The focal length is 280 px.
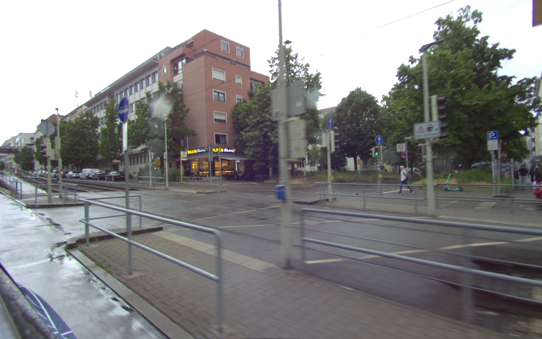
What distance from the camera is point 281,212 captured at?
9775 mm

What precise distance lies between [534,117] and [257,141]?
70.6 feet

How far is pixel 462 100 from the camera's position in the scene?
64.3 ft

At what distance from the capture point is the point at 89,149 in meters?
59.1

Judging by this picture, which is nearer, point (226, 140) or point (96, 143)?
point (226, 140)

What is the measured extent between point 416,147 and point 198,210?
2186 cm

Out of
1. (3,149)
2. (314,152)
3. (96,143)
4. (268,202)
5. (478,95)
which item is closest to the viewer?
(268,202)

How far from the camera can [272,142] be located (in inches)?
1112

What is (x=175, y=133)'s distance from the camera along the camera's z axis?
3629 cm

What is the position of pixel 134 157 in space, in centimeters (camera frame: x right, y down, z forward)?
(-2442, -206, 5195)

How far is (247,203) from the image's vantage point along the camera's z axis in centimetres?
1270

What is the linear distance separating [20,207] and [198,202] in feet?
24.8

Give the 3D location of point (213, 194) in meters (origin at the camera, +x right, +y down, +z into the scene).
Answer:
(-3.30, 1.55, 17.53)

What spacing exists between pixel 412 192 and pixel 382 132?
27570 mm

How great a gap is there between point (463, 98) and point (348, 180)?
14.3m

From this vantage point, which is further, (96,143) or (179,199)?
(96,143)

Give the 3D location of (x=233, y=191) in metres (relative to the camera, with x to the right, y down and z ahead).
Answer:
(-2.44, 1.61, 20.36)

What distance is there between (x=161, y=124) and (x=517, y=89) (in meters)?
33.0

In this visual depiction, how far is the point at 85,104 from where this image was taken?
218ft

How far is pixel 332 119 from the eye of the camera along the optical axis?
135ft

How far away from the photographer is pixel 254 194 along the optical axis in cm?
1719

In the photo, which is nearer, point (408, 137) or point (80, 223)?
point (80, 223)

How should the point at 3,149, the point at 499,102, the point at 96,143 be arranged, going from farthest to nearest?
the point at 96,143 > the point at 3,149 > the point at 499,102
